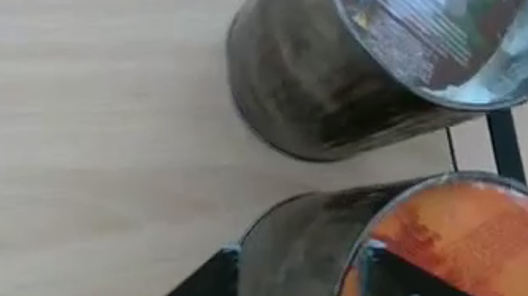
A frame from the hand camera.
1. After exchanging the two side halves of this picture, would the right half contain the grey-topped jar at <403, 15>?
No
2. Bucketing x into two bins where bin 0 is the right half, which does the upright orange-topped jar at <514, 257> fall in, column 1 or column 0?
Column 0
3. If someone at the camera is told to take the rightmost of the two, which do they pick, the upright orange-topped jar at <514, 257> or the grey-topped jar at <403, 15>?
The upright orange-topped jar
